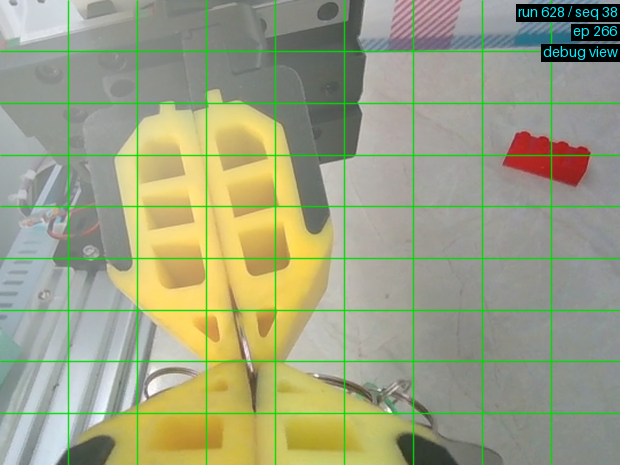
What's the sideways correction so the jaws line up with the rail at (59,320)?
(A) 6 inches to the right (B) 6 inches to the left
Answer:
(B)
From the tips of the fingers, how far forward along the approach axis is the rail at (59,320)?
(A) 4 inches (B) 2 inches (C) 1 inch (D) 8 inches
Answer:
(D)
